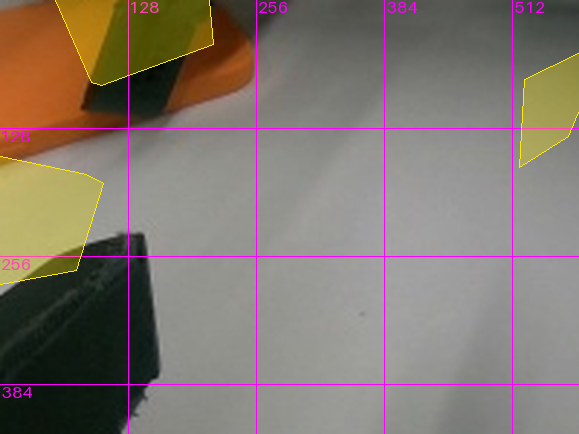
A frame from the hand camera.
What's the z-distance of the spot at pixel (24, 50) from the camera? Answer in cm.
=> The spot at pixel (24, 50) sits about 24.9 cm away.
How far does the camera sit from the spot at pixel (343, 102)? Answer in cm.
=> The spot at pixel (343, 102) sits about 24.7 cm away.
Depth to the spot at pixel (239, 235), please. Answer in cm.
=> Roughly 20.6 cm.
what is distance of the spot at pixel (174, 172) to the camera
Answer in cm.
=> The camera is 22.4 cm from the spot at pixel (174, 172).
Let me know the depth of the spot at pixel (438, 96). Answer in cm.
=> Looks like 24.8 cm.
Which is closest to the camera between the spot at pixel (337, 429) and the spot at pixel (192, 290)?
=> Looks like the spot at pixel (337, 429).
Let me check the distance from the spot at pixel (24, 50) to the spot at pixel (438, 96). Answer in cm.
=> Roughly 15.5 cm.
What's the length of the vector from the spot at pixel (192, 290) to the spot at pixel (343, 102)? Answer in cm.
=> The distance is about 9.8 cm.
